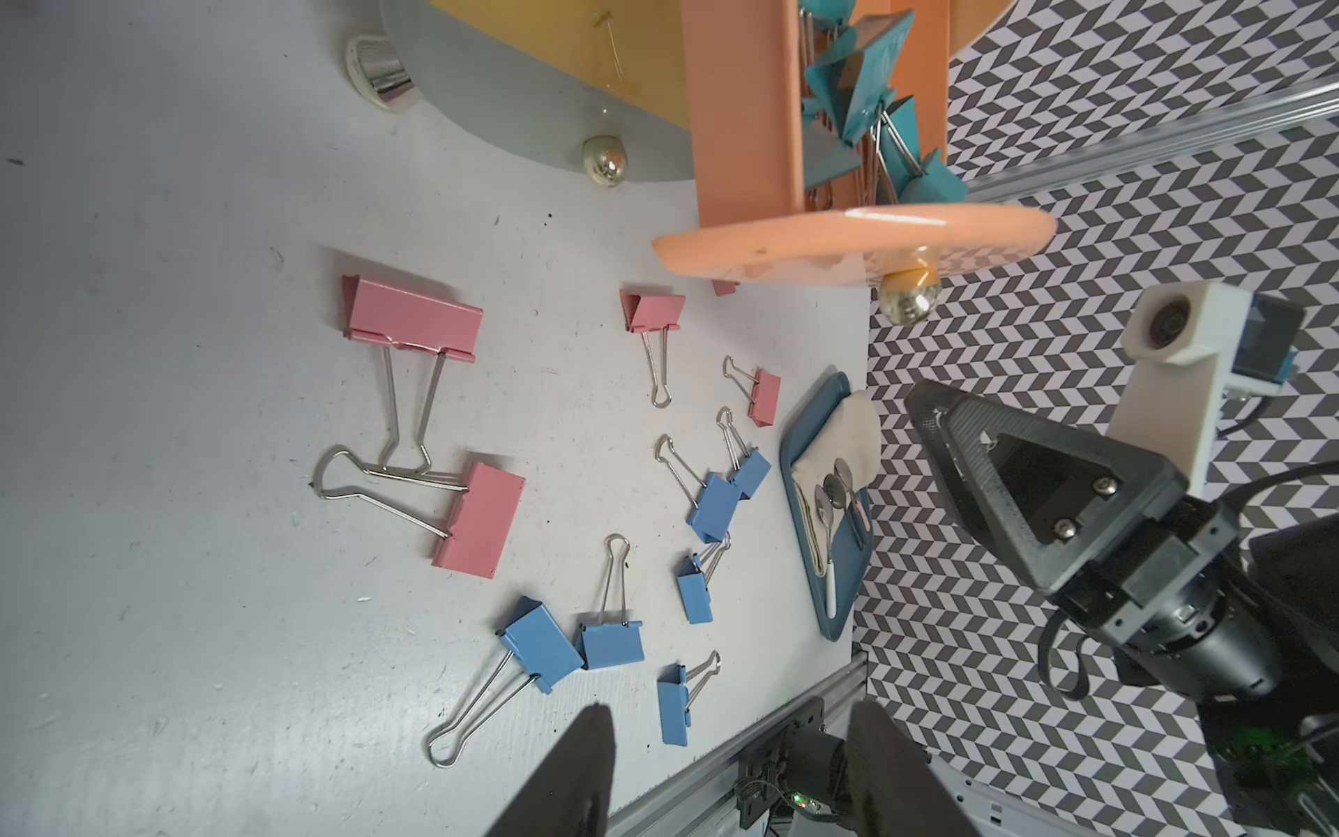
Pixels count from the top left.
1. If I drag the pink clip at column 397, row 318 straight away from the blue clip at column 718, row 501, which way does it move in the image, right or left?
left
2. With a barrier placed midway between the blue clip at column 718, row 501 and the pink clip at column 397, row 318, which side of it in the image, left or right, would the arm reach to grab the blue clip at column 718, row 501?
right
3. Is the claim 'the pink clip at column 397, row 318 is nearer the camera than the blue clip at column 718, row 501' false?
no
